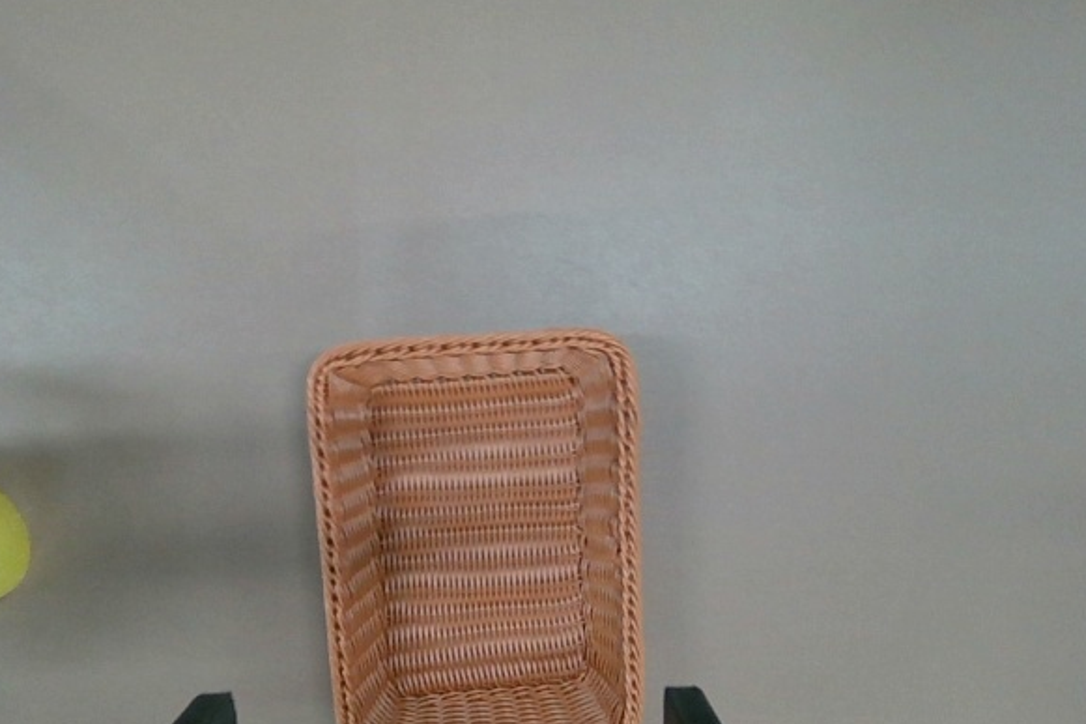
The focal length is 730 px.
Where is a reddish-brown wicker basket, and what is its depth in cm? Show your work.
Position in the image: (477, 455)
Edge pixels: (321, 558), (638, 539)
Span in the image = √((638 - 321)² + (558 - 539)²) = 318 px
Real span ≈ 24.4 cm
Distance from the camera = focal length × real span / span in the image = 730 × 24.4 / 318 = 56.0 cm
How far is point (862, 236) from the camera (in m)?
0.582
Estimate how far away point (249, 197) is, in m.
0.575
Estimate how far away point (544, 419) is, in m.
0.598
